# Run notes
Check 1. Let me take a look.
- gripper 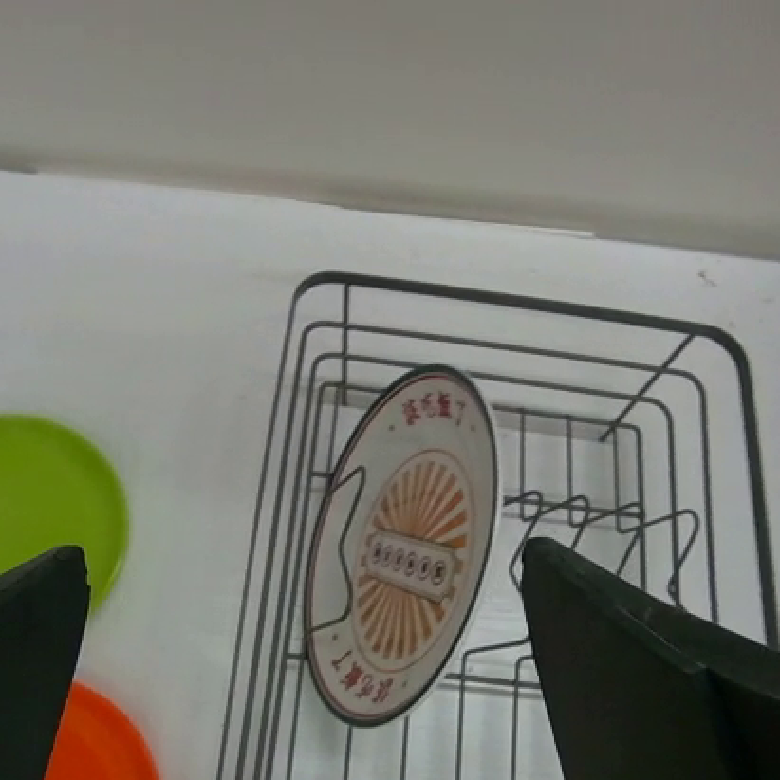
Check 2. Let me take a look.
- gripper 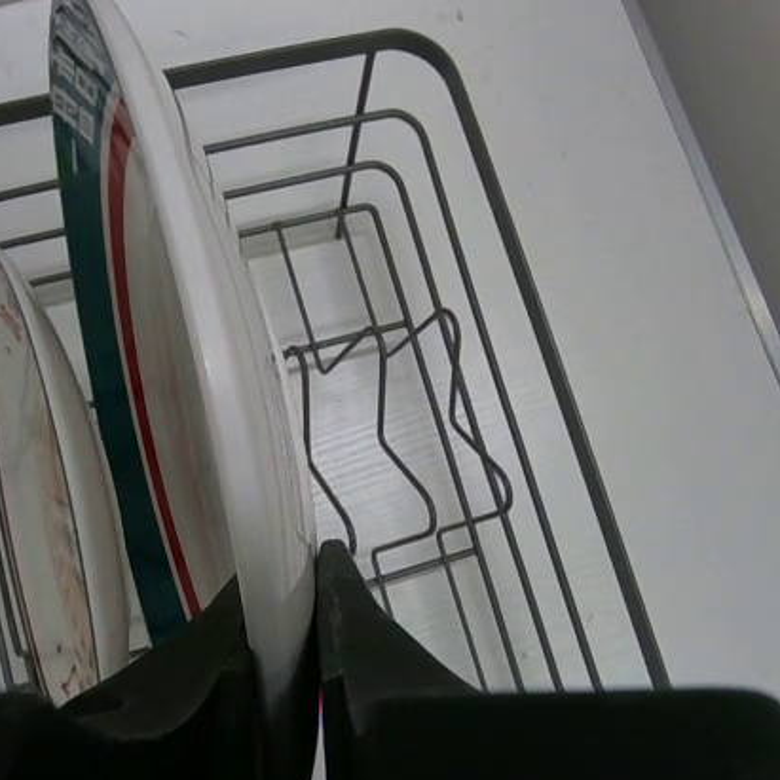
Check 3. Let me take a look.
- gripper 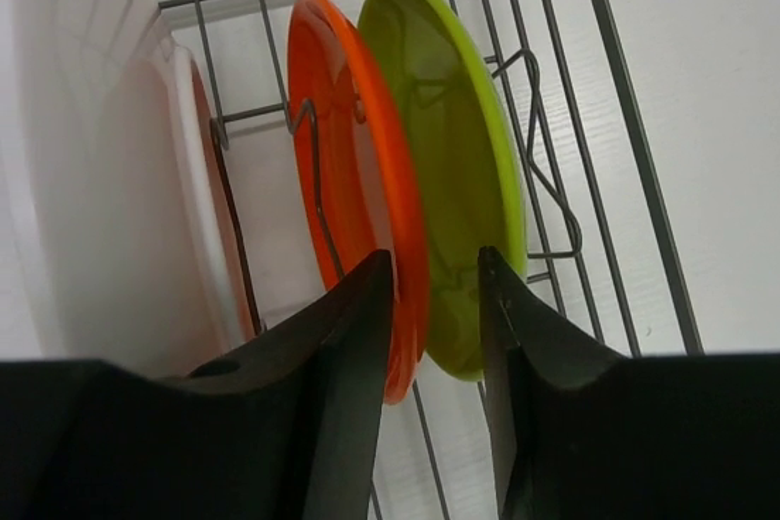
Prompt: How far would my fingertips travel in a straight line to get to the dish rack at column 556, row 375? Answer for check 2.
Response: 15.2 centimeters

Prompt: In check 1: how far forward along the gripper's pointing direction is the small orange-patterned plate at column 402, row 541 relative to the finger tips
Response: 12.7 centimeters

